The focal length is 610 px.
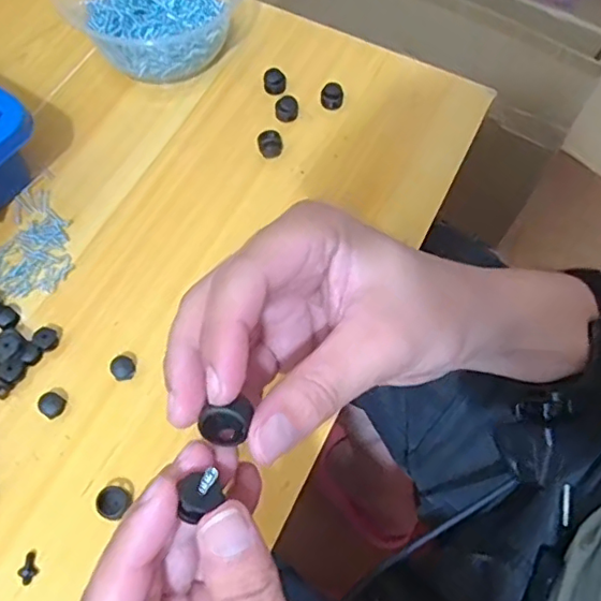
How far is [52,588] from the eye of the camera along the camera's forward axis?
0.314m

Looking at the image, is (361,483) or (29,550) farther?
(361,483)

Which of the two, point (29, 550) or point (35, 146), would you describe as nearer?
point (29, 550)

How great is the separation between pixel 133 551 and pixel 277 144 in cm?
31.8

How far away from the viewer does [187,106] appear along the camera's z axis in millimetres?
456

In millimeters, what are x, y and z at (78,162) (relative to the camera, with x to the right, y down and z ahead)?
(-158, -99, 435)

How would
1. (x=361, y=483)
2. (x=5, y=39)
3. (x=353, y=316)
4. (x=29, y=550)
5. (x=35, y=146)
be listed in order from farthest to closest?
(x=361, y=483) > (x=5, y=39) > (x=35, y=146) > (x=29, y=550) > (x=353, y=316)

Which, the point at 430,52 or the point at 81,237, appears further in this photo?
the point at 430,52

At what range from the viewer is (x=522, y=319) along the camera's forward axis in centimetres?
25.6

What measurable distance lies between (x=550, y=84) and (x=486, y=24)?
10.3 cm

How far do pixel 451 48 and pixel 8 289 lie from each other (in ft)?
1.999

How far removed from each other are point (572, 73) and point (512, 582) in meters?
0.576

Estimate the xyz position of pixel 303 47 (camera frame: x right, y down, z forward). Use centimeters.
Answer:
(0.2, -20.1, 48.4)

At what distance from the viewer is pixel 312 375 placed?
20.1 centimetres

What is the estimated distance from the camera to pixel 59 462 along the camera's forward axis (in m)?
0.342

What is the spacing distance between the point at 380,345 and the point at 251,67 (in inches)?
13.37

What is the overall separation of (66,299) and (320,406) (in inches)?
9.63

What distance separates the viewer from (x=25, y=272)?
392 mm

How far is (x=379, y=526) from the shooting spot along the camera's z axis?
0.758 m

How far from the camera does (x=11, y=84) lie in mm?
468

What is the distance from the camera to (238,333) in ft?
0.630

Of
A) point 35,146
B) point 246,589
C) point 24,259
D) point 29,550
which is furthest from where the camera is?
point 35,146

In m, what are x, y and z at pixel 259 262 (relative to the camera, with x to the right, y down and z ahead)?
(-0.014, -0.013, 0.204)
